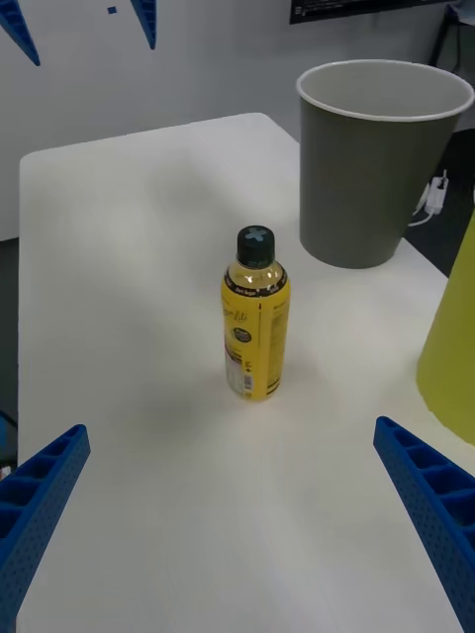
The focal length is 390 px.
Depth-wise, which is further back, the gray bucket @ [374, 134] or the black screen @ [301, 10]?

The black screen

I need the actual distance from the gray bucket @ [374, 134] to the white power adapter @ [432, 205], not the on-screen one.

About 177.2 centimetres

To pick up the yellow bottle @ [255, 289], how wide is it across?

About 5.7 centimetres

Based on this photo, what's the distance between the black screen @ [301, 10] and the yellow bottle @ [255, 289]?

About 147.2 centimetres

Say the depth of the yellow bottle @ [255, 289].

About 32.3 centimetres

